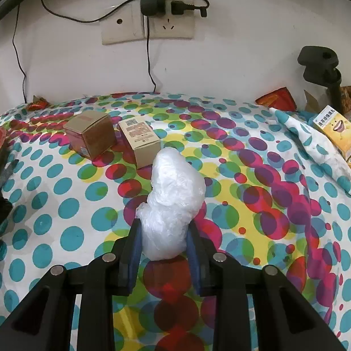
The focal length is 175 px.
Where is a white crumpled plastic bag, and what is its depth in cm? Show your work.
Position in the image: (175, 199)
Opposite edges: (147, 199), (195, 216)
Span in the image = sqrt((195 - 147)^2 + (216 - 199)^2) = 51 px
True span ≈ 3.3 cm
Distance from the camera = focal length * true span / span in the image = 175 * 3.3 / 51 = 11.3 cm
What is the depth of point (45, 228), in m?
0.138
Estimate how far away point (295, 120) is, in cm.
18.8
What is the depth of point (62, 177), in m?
0.182
